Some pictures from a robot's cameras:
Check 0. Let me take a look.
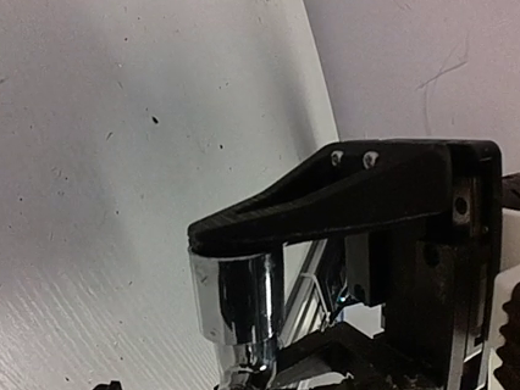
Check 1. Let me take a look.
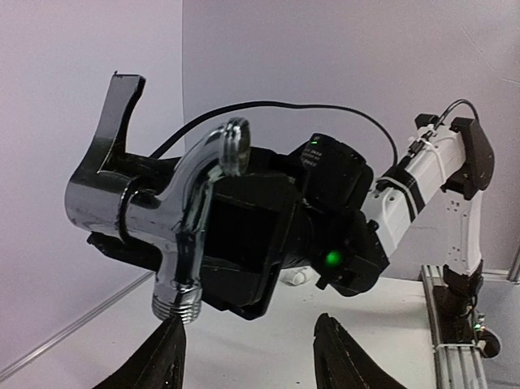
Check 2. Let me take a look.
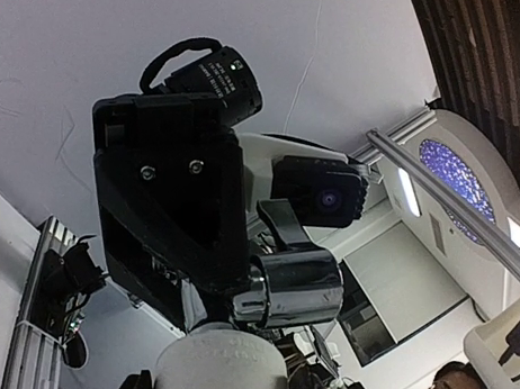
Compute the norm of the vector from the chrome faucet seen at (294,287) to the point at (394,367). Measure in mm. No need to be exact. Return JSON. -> {"result_mm": 5336}
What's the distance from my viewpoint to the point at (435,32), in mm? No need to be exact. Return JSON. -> {"result_mm": 2392}
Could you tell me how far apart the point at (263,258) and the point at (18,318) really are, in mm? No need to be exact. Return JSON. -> {"result_mm": 607}
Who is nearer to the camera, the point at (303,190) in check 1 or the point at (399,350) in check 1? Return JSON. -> {"result": "point at (303,190) in check 1"}
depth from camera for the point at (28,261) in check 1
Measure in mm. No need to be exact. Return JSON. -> {"result_mm": 410}
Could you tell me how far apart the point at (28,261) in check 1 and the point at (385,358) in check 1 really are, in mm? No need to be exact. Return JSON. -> {"result_mm": 713}
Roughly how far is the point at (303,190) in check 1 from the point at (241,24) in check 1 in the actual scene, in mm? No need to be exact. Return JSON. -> {"result_mm": 705}
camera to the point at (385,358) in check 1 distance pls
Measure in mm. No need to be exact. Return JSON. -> {"result_mm": 407}
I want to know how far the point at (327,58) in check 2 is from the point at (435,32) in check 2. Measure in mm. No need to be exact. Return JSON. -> {"result_mm": 2169}
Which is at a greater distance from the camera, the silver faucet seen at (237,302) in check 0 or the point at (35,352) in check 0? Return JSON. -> {"result": "point at (35,352) in check 0"}
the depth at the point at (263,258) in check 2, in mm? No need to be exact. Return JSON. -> {"result_mm": 132}
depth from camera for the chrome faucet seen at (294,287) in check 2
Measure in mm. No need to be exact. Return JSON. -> {"result_mm": 126}
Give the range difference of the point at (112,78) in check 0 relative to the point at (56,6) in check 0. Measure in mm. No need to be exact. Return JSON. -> {"result_mm": 38}
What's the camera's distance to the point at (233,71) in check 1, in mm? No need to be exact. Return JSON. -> {"result_mm": 735}
